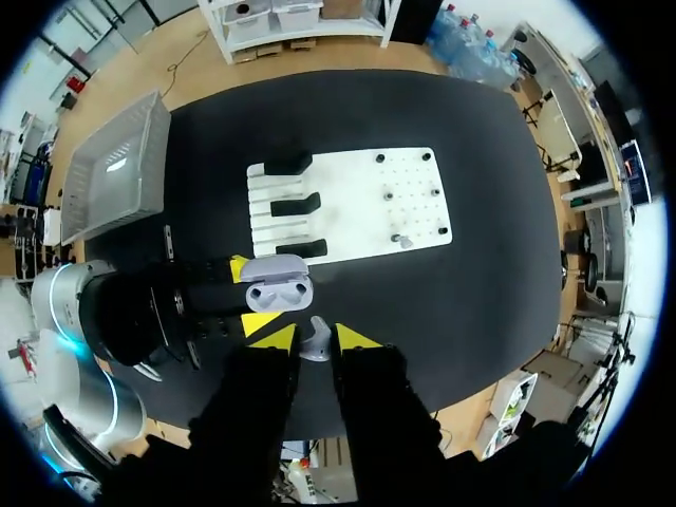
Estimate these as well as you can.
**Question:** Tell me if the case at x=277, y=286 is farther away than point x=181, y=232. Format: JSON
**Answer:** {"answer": false}

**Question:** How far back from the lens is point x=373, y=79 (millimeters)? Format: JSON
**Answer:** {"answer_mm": 321}

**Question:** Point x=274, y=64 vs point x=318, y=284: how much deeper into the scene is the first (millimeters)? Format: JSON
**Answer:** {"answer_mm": 799}

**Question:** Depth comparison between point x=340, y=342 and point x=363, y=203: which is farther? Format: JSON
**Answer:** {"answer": "point x=363, y=203"}

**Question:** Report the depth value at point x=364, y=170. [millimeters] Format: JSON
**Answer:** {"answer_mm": 308}

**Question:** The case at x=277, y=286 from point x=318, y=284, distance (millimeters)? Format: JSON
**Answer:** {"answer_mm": 159}

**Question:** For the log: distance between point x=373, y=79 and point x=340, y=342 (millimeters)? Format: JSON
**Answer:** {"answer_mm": 427}

